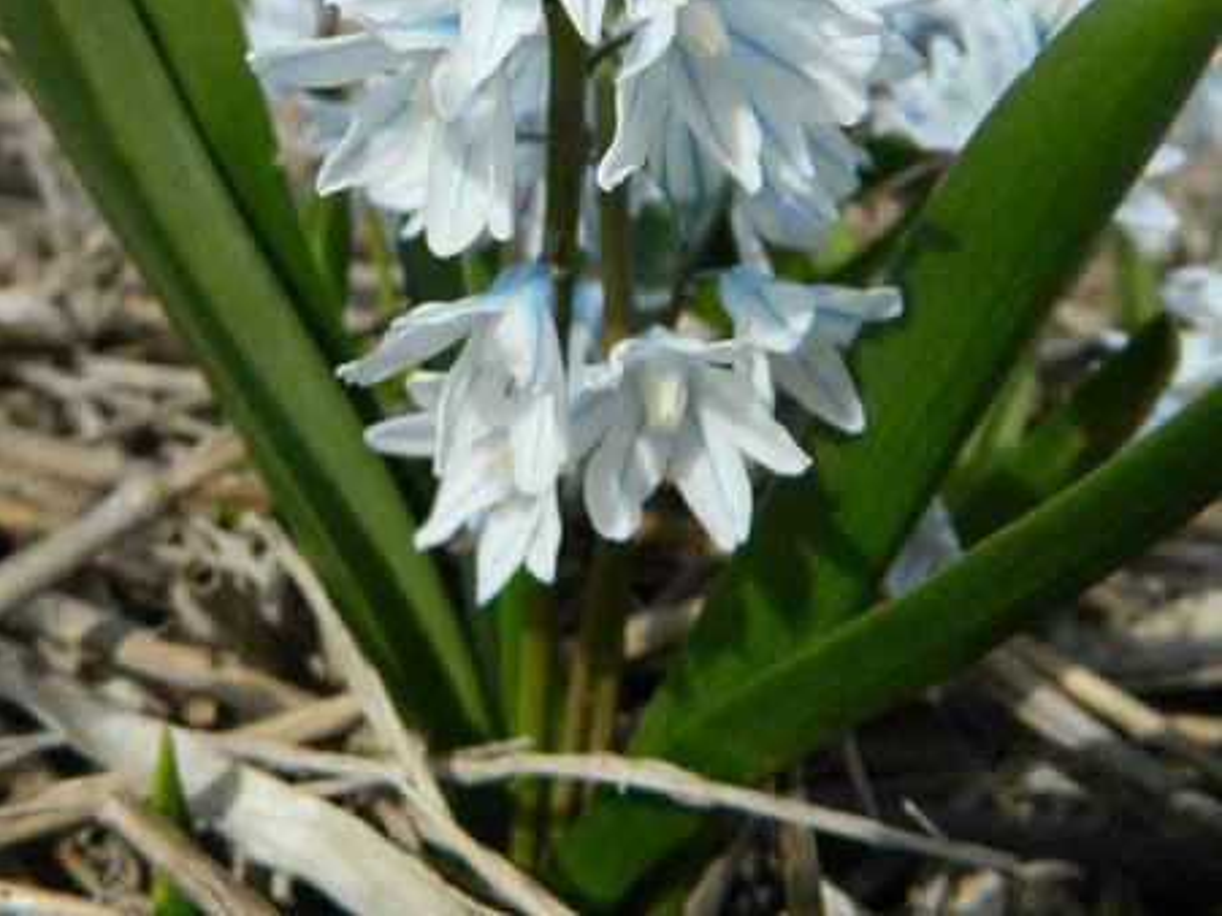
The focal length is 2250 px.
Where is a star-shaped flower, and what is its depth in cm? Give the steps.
Pixel: (678, 432)
Opposite edges: (575, 418), (806, 453)
Span in the image = √((806 - 575)² + (453 - 418)²) = 234 px
Physical span ≈ 2.6 cm
Depth = focal length × physical span / span in the image = 2250 × 2.6 / 234 = 25.0 cm
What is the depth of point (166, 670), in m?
0.326
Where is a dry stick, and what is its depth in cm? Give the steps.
Pixel: (711, 800)
Opposite edges: (434, 762), (1014, 860)
Span in the image = √((1014 - 434)² + (860 - 762)²) = 588 px
Physical span ≈ 7.0 cm
Depth = focal length × physical span / span in the image = 2250 × 7.0 / 588 = 26.8 cm
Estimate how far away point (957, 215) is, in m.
0.254
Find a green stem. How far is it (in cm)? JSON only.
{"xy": [559, 266], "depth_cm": 26.6}
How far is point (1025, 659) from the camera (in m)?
0.328
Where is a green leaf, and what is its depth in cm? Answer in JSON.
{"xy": [196, 256], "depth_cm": 27.4}
